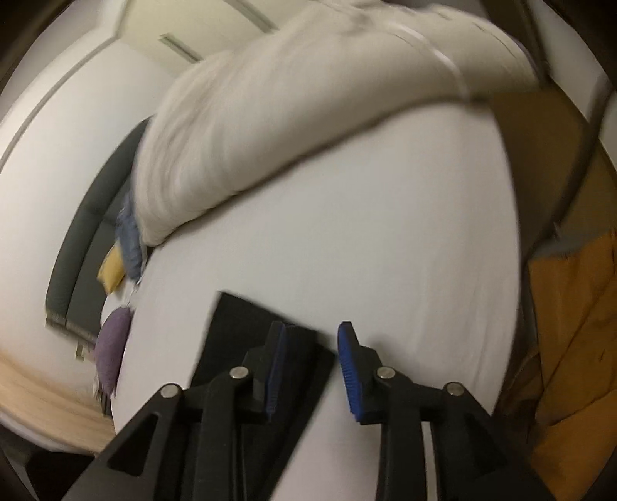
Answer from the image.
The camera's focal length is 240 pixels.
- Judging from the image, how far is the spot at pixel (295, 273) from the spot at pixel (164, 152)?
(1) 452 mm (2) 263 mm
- (1) 452 mm
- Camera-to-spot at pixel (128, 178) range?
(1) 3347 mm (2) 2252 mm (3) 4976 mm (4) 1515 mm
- (4) 1515 mm
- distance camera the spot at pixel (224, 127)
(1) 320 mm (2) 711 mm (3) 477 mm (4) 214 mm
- (1) 320 mm
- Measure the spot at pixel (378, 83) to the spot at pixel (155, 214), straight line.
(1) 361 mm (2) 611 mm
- (2) 611 mm
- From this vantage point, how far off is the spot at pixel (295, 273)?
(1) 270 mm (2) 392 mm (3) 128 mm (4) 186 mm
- (1) 270 mm
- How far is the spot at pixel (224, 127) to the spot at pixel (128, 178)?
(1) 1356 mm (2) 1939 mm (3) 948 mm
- (2) 1939 mm
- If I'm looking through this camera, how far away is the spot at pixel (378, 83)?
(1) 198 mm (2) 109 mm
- (1) 198 mm
